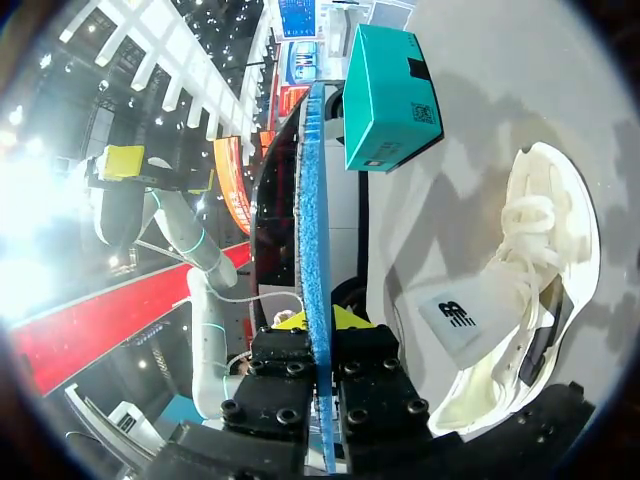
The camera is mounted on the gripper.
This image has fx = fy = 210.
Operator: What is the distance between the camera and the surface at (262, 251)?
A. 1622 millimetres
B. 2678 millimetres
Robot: B
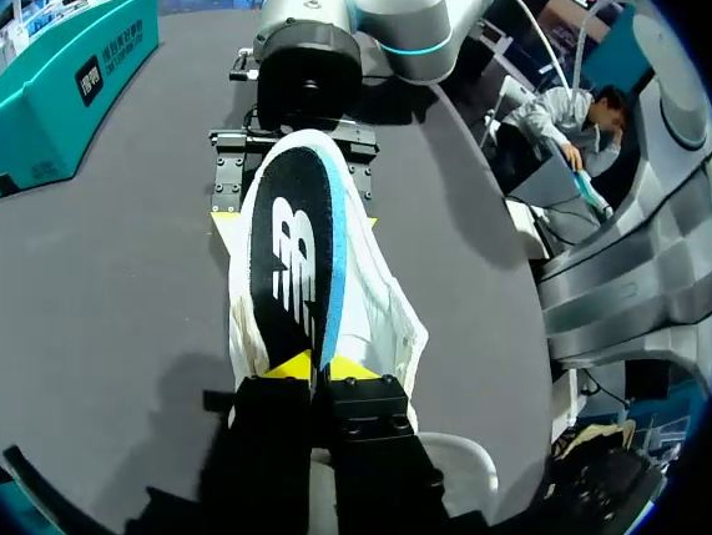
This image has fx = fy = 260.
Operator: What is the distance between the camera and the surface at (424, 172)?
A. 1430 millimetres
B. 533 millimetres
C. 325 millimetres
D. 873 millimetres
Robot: C
